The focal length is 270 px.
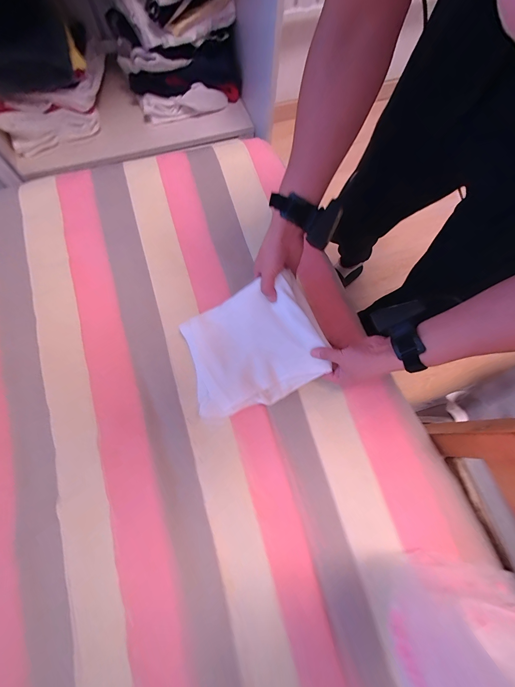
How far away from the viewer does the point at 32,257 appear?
0.582 meters

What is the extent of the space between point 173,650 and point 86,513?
0.802 feet

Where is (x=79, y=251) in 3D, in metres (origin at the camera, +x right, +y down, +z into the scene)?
(-0.368, -0.191, 0.566)

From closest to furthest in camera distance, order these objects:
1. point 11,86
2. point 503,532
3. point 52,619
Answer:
point 52,619 < point 503,532 < point 11,86

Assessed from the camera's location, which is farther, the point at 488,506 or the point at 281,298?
the point at 488,506

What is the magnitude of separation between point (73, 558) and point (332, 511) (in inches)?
16.84

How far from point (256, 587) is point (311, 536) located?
12.0 centimetres

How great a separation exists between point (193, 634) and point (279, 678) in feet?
0.454

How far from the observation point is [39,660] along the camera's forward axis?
0.380m

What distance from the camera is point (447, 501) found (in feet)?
1.583

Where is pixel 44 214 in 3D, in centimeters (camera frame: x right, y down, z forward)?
(-47.9, -29.0, 61.6)

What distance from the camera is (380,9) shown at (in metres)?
0.274

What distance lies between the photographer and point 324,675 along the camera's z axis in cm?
39.4

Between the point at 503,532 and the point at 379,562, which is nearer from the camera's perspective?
the point at 379,562

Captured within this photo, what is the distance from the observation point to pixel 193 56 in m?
0.788

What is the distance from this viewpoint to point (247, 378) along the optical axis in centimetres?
50.3

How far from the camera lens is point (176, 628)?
422 millimetres

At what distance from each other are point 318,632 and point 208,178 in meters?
0.880

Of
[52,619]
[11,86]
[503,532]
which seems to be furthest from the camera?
[11,86]

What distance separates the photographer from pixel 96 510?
1.547ft

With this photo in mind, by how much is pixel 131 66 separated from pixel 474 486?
1367 millimetres

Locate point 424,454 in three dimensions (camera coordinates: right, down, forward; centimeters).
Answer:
(31.4, 20.9, 51.6)

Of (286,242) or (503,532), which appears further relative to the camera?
(503,532)
